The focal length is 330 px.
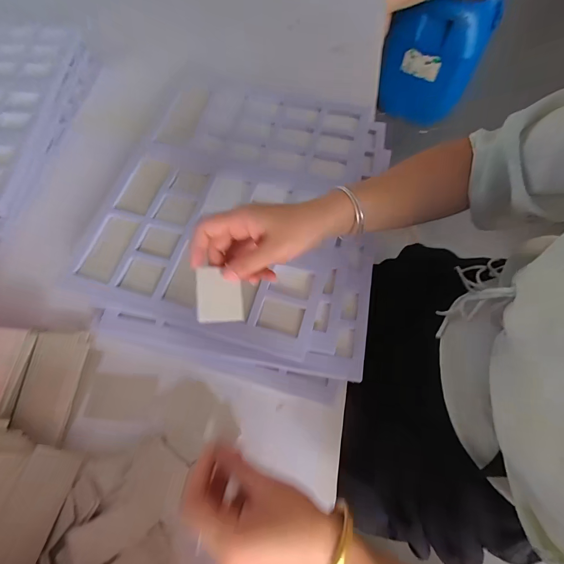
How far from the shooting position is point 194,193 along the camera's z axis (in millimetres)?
486

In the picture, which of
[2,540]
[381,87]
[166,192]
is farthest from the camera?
[381,87]

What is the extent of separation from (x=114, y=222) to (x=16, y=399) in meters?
0.25

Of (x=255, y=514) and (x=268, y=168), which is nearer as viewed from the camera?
(x=255, y=514)

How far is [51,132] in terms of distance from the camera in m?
0.57

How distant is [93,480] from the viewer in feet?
1.22

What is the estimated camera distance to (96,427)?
40.2 cm

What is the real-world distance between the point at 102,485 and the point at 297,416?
232mm

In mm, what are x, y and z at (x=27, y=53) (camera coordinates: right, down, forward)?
(-477, -428, 618)

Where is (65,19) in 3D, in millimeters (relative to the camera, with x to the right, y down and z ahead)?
(-656, -794, 999)

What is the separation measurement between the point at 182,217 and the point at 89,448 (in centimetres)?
31.2

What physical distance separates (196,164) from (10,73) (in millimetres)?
421

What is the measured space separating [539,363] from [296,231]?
222mm

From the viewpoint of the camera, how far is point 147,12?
3.117 ft

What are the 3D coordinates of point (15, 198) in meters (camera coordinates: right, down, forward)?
(-0.416, -0.131, 0.516)

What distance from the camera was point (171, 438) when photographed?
1.308 ft

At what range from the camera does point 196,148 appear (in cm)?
52.3

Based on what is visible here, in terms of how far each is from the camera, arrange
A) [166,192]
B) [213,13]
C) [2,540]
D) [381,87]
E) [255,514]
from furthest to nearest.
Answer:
[381,87], [213,13], [166,192], [2,540], [255,514]

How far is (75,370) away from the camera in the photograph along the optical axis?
43.1 centimetres

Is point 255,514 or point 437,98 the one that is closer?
point 255,514

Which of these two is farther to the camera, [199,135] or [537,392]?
[199,135]

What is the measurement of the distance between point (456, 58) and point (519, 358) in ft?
4.61

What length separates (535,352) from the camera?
0.845ft
